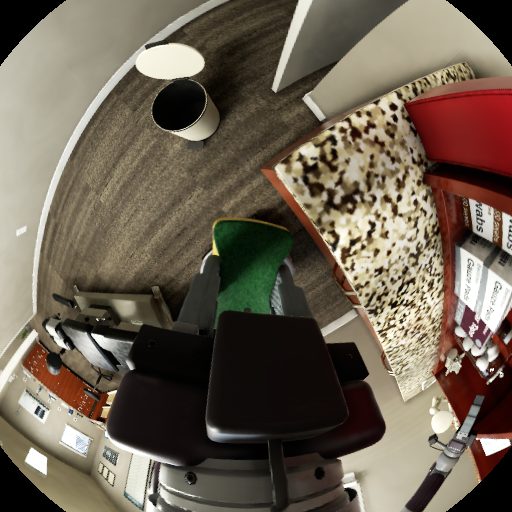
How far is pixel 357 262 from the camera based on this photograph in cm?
21.6

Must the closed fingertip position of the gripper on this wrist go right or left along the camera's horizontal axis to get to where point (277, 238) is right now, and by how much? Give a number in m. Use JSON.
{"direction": "right", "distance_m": 0.023}

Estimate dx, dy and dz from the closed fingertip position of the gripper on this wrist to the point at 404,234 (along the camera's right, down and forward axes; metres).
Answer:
(0.204, -0.043, 0.043)

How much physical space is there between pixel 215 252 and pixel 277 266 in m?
0.054

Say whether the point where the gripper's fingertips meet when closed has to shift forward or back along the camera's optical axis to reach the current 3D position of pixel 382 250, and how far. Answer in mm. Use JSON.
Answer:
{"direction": "forward", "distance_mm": 52}

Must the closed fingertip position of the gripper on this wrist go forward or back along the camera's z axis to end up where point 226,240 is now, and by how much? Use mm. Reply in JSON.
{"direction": "back", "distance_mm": 22}

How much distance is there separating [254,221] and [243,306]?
0.228 ft

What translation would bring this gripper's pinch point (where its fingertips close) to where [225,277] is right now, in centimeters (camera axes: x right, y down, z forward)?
(-1.5, 0.1, -1.5)

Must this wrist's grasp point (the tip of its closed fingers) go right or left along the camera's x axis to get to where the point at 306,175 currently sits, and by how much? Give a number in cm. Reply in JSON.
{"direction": "right", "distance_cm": 5.7}

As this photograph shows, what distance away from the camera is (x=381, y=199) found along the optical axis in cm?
18.1

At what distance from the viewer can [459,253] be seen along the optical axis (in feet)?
0.577

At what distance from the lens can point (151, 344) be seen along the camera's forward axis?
0.188 ft

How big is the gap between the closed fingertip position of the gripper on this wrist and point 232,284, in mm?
17

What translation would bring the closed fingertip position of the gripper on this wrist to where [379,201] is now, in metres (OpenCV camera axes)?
(0.149, -0.077, 0.025)

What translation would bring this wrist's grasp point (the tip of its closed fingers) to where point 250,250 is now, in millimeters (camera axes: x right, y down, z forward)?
(4, -19, -16)

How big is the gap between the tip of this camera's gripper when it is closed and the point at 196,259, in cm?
115.1

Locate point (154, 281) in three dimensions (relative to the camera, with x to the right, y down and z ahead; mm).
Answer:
(-772, 194, 1314)

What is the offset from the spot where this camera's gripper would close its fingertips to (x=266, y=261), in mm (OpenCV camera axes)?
(16, -11, -15)

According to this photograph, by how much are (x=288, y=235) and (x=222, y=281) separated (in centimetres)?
6.0

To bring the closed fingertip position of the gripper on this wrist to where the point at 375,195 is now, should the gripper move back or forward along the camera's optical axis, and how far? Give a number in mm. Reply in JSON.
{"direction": "forward", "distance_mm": 22}
